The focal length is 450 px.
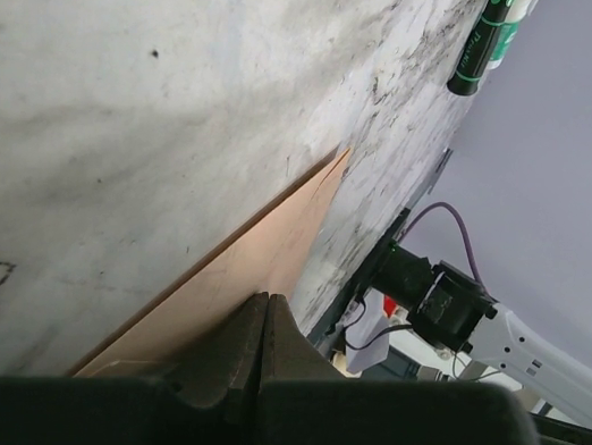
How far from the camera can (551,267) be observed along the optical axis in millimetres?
770

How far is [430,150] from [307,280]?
0.299 meters

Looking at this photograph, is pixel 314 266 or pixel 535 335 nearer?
pixel 314 266

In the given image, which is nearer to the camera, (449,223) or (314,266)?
(314,266)

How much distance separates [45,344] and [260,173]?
5.4 centimetres

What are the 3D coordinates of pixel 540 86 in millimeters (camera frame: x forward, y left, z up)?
(654, -352, 195)

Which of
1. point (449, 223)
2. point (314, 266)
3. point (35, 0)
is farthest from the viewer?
point (449, 223)

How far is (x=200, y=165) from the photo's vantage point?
0.241 feet

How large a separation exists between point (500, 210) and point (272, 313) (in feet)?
2.437

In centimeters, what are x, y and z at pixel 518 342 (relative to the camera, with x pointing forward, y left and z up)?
(46.3, -23.4, -12.6)

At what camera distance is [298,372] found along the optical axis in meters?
0.080

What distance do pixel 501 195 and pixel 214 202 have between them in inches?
30.02

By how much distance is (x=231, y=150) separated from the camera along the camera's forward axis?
0.080 metres

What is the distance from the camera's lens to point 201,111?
0.065 metres

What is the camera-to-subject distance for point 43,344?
60mm

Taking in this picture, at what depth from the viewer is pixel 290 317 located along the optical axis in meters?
0.118

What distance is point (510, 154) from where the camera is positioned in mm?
718

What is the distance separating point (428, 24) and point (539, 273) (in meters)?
0.748

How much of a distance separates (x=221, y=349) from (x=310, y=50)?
63 millimetres

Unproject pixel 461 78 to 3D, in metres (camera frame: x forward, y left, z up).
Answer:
(0.287, -0.104, 0.090)

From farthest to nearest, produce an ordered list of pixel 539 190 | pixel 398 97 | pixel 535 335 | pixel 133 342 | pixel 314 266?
pixel 539 190 > pixel 535 335 > pixel 314 266 > pixel 398 97 > pixel 133 342

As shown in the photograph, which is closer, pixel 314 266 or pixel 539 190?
pixel 314 266

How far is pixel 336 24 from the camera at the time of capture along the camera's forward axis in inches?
3.59
